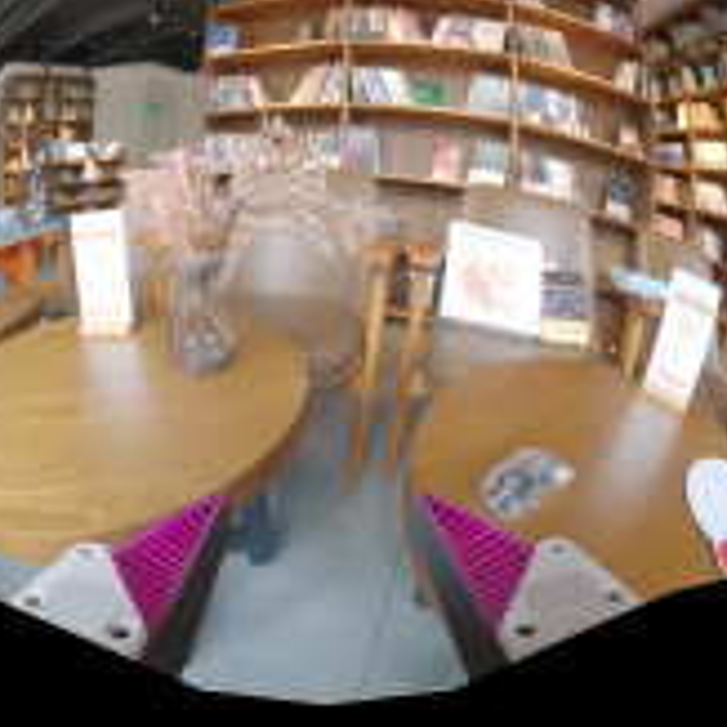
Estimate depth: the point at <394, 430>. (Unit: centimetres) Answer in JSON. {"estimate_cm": 113.9}
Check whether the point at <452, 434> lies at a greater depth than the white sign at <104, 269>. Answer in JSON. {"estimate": false}
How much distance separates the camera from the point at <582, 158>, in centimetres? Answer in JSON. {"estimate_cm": 180.3}
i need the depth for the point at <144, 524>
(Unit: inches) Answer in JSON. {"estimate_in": 10.4}
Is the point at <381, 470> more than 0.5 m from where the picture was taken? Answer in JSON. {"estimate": true}
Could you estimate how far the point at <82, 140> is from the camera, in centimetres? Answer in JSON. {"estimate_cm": 373.7}
